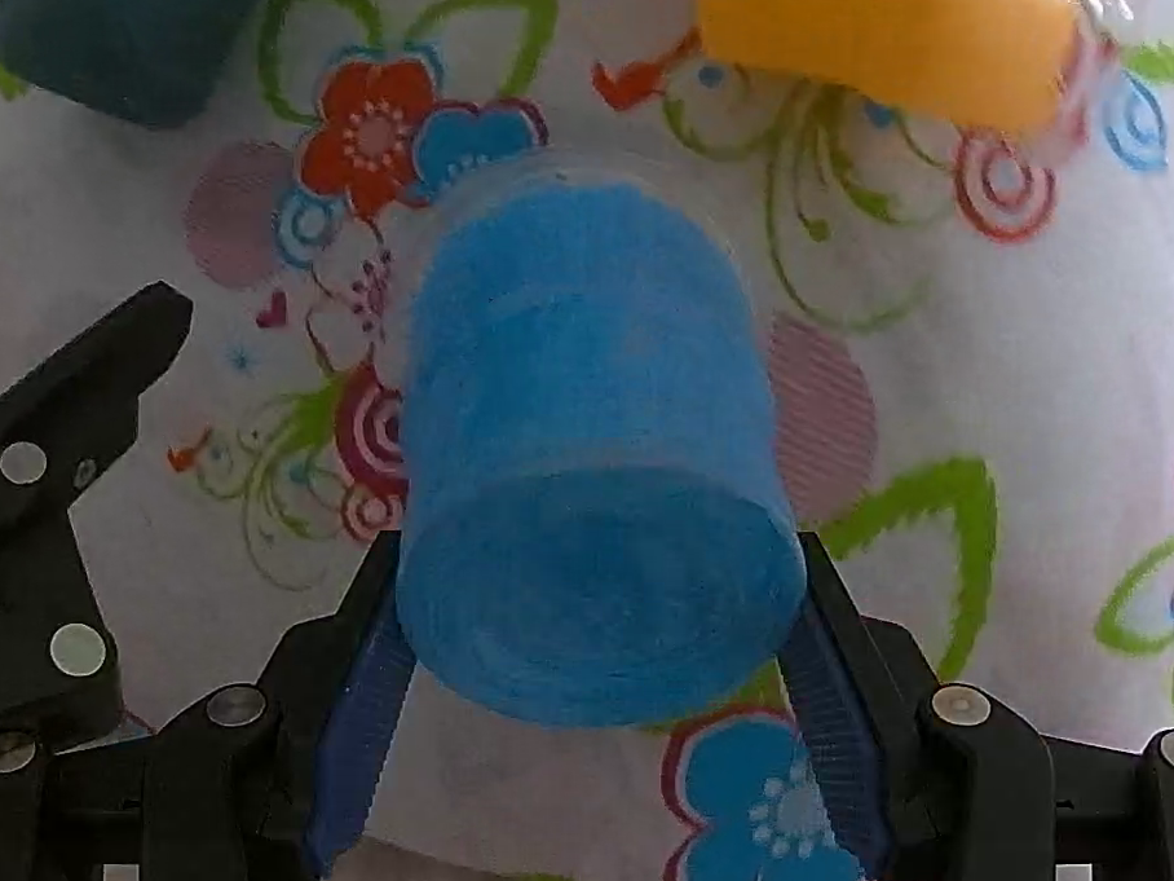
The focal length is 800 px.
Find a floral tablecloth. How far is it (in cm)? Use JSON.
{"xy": [1055, 343], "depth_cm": 17.9}
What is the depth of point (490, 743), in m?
0.190
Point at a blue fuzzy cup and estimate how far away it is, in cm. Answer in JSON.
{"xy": [590, 449], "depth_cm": 8.7}
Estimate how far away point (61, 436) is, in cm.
9.7
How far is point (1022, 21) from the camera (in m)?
0.116
